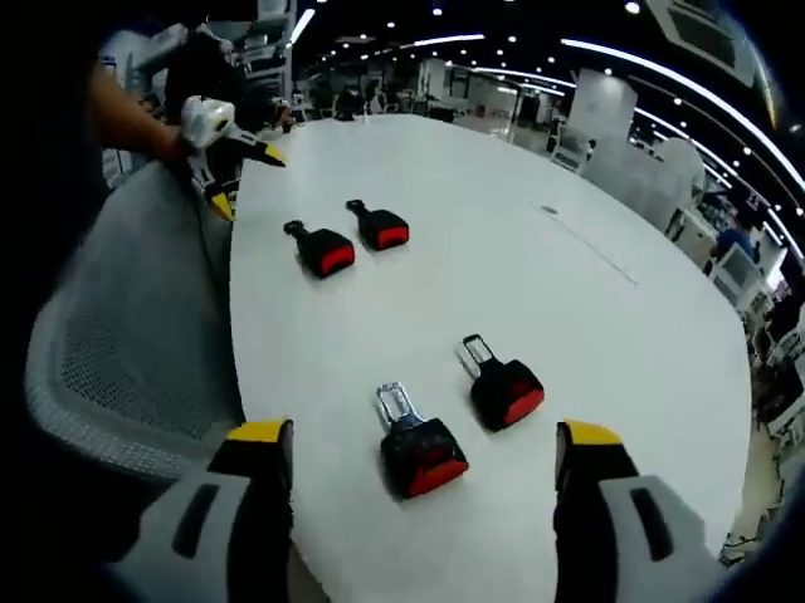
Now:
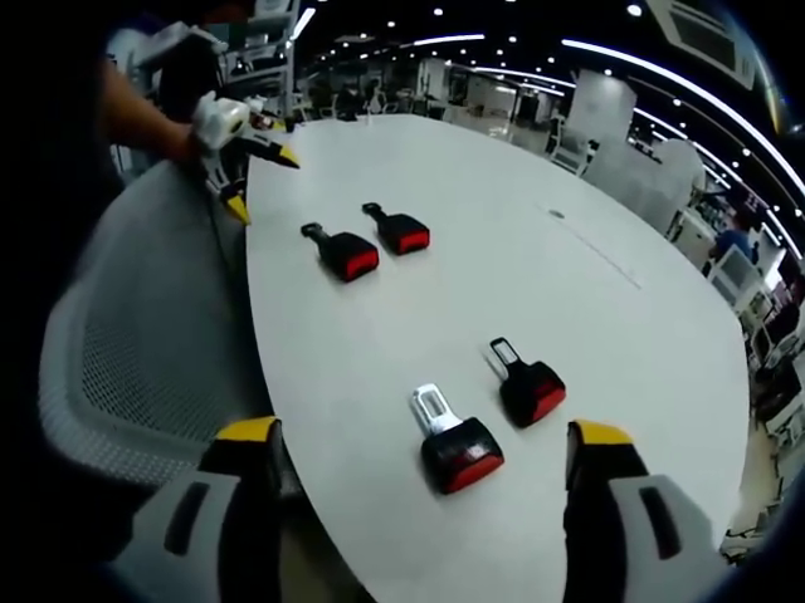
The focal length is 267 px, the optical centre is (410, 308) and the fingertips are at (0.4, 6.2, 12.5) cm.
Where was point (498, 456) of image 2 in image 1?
[462, 461]
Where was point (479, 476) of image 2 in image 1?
[441, 482]
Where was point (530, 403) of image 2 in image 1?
[503, 405]
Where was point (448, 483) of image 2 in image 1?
[408, 487]
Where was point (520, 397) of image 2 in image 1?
[492, 398]
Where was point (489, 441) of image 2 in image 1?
[452, 445]
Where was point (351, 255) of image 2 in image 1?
[327, 251]
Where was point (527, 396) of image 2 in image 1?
[501, 397]
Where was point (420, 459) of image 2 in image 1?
[380, 461]
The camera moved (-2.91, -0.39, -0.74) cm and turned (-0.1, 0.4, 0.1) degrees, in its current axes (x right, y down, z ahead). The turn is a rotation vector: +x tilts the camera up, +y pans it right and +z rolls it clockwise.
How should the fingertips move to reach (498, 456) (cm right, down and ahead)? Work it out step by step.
In image 1: (462, 461)
Lens distortion: too large to triangulate
Depth: about 16.3 cm
Right of the camera: about 6.3 cm
Down from the camera: about 10.7 cm
Offset = (right, down, depth) - fingertips = (6.3, 10.7, 16.3) - (0.4, 6.2, 12.5) = (5.9, 4.5, 3.8) cm
If I closed now, would that point be between the fingertips? no
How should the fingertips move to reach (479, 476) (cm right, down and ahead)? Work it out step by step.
In image 1: (441, 482)
Lens distortion: too large to triangulate
Depth: about 15.9 cm
Right of the camera: about 5.0 cm
Down from the camera: about 12.1 cm
Offset = (right, down, depth) - fingertips = (5.0, 12.1, 15.9) - (0.4, 6.2, 12.5) = (4.6, 5.9, 3.4) cm
If I closed now, would that point be between the fingertips? no
